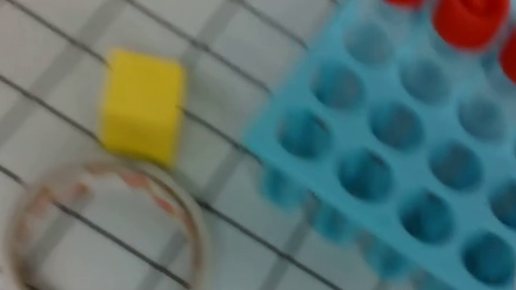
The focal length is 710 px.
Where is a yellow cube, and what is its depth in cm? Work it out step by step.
Pixel: (145, 87)
Edge pixels: (134, 156), (150, 55)
Apparent span = √((150 - 134)² + (156 - 55)²) = 102 px
Physical span ≈ 5.1 cm
Depth = focal length × physical span / apparent span = 710 × 5.1 / 102 = 35.5 cm
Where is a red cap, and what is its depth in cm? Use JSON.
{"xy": [471, 11], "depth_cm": 38.4}
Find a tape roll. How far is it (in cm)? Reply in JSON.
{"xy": [67, 184], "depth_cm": 35.3}
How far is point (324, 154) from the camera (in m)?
0.341
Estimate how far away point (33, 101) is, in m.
0.374
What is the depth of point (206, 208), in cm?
37.0
